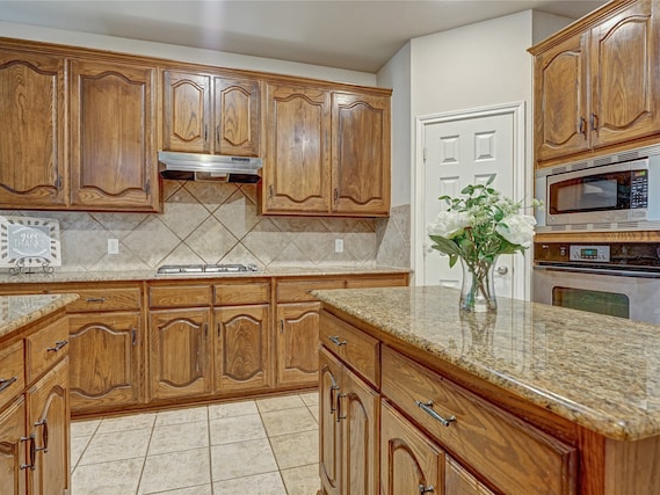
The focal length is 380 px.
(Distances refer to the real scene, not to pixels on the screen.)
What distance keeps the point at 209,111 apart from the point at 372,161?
137cm

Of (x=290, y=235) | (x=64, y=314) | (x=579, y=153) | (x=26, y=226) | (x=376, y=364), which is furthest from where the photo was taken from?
(x=290, y=235)

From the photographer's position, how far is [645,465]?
542 millimetres

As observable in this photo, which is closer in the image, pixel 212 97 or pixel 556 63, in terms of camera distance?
pixel 556 63

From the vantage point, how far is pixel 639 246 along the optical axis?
181 cm

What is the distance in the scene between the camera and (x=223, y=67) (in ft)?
9.27

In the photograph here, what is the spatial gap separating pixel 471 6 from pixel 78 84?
2.71 metres

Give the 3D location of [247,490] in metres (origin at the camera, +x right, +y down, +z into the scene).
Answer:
(-0.38, 1.11, 1.74)

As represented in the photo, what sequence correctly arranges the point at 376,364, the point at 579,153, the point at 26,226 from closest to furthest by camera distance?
the point at 376,364, the point at 579,153, the point at 26,226

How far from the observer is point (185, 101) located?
2.76 metres

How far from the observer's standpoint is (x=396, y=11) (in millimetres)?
2675

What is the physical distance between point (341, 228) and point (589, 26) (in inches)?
85.7

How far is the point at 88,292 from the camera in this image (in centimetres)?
236

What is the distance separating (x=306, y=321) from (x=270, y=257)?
746 mm

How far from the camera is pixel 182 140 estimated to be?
9.05 feet

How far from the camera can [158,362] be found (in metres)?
2.50

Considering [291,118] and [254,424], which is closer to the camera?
[254,424]

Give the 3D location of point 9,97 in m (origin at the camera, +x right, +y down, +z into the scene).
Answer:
(-2.06, -0.96, 2.39)

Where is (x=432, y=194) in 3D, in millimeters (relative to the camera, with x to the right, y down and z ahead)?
(785, -413, 2992)

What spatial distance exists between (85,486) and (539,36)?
3.80 metres

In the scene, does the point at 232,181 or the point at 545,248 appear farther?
the point at 232,181

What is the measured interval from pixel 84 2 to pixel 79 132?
0.83 meters

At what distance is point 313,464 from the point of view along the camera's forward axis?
1961 mm
